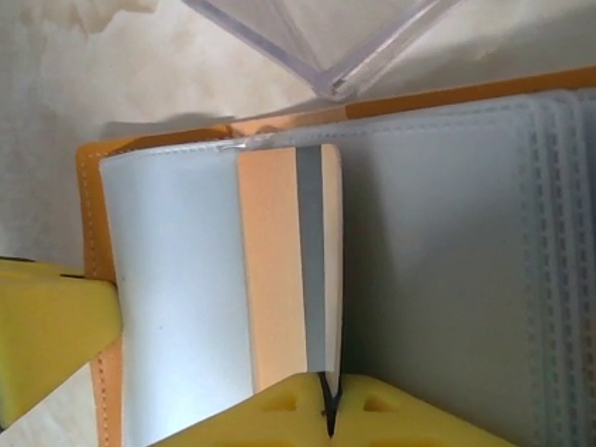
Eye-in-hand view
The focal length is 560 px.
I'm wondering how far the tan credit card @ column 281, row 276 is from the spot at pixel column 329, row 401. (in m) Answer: 0.032 meters
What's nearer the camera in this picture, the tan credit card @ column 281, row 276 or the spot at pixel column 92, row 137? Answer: The tan credit card @ column 281, row 276
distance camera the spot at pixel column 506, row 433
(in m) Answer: 0.079 meters
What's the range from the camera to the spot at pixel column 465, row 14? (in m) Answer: 0.091 meters
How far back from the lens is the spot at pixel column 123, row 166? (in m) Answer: 0.143 meters
